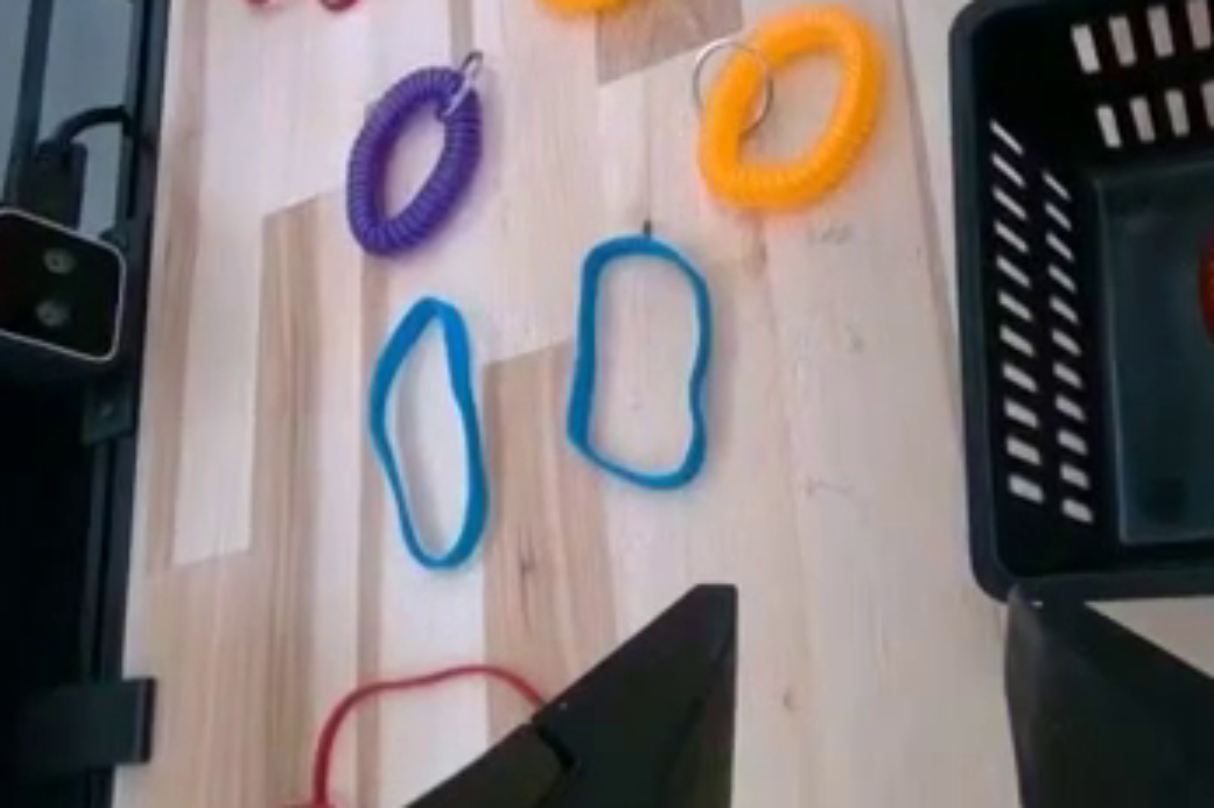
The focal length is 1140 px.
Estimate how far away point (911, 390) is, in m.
0.258
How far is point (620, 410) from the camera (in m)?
0.291
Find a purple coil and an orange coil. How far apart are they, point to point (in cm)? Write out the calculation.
Purple coil: at (432, 92), depth ≈ 34.2 cm
Orange coil: at (781, 183), depth ≈ 27.9 cm
Offset across the image ≈ 11.3 cm
Depth offset = 34.2 - 27.9 = 6.3 cm
Total distance = √(offset across the image² + depth offset²) = √(11.3² + 6.3²) = 12.9 cm
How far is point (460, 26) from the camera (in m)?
0.352
